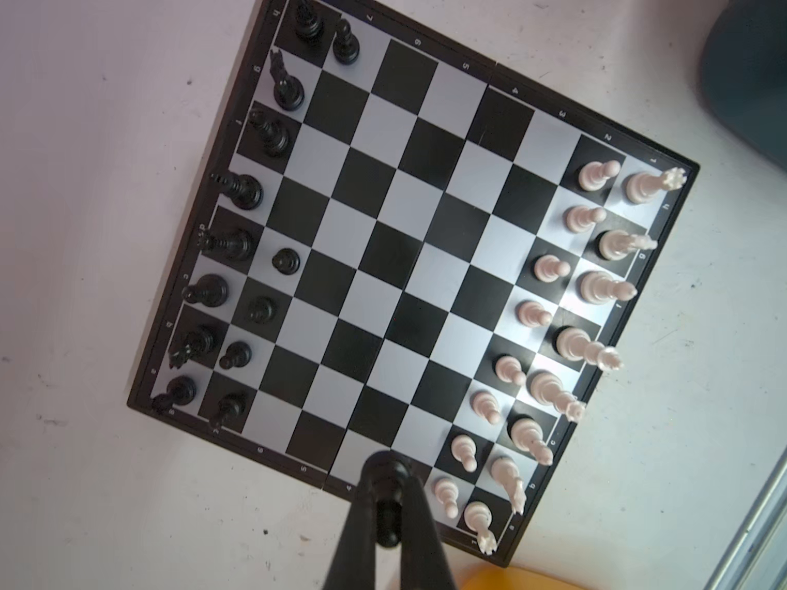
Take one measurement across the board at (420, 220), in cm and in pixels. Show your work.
Real span ~ 28.1 cm
Opposite edges: (307, 483), (490, 60)
Span in the image = sqrt((490 - 307)**2 + (483 - 60)**2) = 461 px
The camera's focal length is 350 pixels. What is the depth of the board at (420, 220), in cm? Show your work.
Distance = focal length * real span / span in the image = 350 * 28.1 / 461 = 21.3 cm
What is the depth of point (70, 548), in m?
0.262
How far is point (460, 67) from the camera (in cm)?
21.0
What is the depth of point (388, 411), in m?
0.233
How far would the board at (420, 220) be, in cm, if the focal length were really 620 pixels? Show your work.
Distance = focal length * real span / span in the image = 620 * 28.1 / 461 = 37.8 cm
